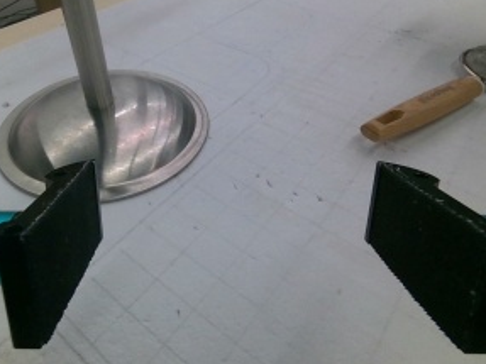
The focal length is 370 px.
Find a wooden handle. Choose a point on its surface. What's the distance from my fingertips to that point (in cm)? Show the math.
Where the fingertips would meet: pixel (229, 188), depth ≈ 11.4 cm
Wooden handle: pixel (447, 97), depth ≈ 26.0 cm
Forward = object depth - fingertip depth = 26.0 - 11.4 = 14.6 cm
Right of the fingertips ≈ 16.8 cm
Down from the fingertips ≈ -5.5 cm
Distance = sqrt(forward^2 + right^2 + down^2) = sqrt(14.6^2 + 16.8^2 + (-5.5)^2) = 22.9 cm
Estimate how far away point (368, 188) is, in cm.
22.1
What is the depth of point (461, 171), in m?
0.23
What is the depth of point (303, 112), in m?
0.28
